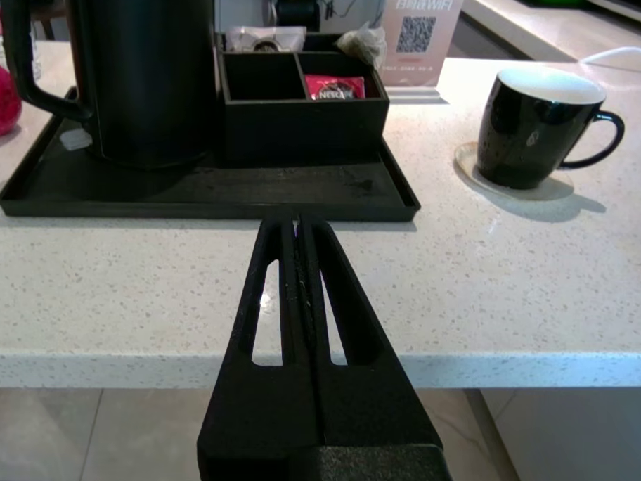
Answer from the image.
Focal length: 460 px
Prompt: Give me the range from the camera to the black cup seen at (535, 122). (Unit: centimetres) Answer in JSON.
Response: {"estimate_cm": 40.3}

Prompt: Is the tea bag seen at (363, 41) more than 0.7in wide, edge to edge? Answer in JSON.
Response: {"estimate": true}

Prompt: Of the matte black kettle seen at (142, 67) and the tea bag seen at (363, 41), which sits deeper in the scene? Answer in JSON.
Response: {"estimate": "tea bag"}

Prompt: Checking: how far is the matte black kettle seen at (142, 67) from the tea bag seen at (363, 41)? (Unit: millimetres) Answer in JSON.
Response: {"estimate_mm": 246}

